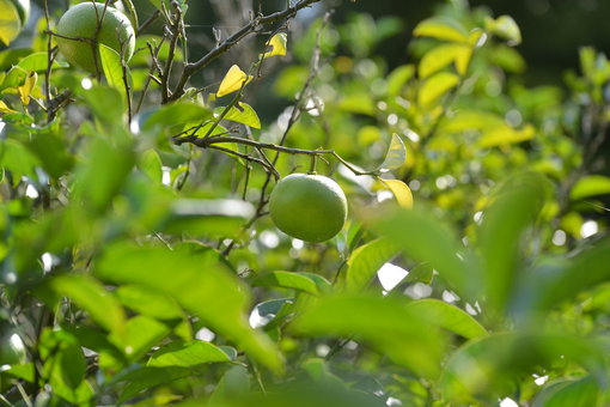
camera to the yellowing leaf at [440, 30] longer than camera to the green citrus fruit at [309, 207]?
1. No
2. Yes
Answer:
2
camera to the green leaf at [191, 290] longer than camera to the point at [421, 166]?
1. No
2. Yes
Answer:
1
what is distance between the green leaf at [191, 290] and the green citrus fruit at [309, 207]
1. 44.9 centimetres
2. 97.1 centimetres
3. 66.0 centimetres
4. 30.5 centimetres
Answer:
4
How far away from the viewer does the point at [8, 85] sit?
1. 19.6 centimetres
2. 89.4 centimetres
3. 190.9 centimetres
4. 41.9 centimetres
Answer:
2
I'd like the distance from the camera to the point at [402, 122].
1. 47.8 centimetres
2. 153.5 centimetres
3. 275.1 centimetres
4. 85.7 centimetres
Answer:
2
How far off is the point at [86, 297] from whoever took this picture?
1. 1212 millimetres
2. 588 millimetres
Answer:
2
